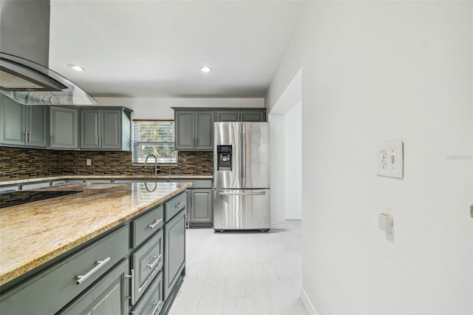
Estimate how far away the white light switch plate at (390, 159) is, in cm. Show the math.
Opposite edges: (390, 141), (390, 177)
True size ≈ 13.5 cm
Apparent size = 177 − 141 = 36 px
Focal length ≈ 240 px
Distance = focal length × true size / apparent size = 240 × 13.5 / 36 = 90.0 cm
